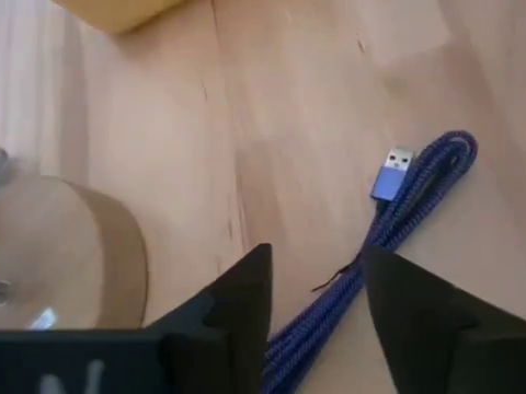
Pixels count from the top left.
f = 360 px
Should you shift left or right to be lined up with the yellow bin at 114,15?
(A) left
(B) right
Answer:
(A)
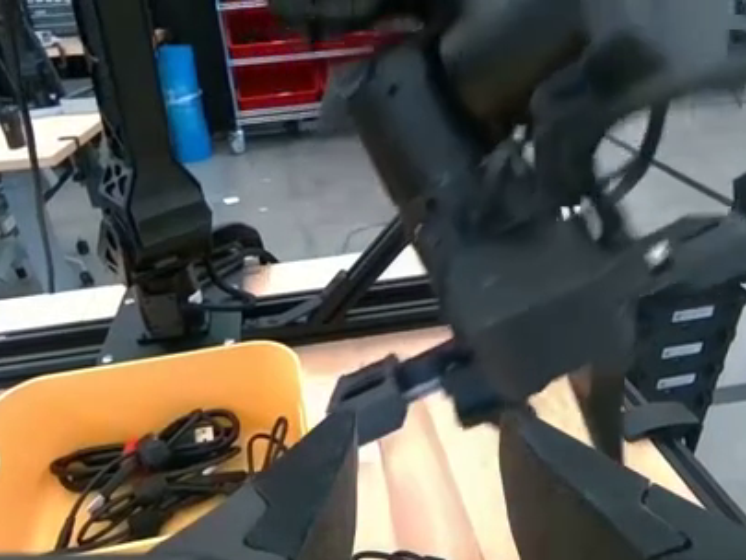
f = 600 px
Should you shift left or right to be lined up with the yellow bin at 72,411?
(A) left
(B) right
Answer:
(A)
